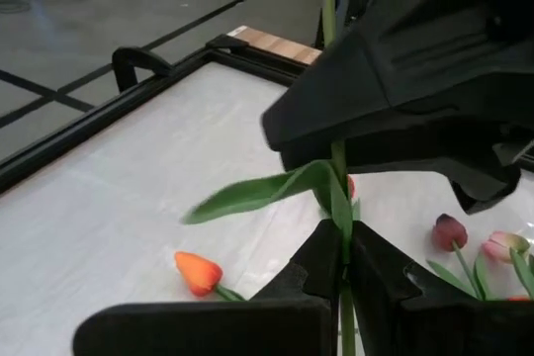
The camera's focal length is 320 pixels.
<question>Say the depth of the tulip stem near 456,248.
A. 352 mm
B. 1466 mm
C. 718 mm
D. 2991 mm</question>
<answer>A.</answer>
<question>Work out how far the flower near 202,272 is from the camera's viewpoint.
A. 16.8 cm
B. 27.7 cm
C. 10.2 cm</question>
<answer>B.</answer>
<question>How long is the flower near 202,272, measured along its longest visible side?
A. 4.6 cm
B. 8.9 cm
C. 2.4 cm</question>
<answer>A.</answer>
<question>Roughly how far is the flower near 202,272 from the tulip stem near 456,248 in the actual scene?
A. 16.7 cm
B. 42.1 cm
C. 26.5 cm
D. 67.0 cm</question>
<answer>C.</answer>
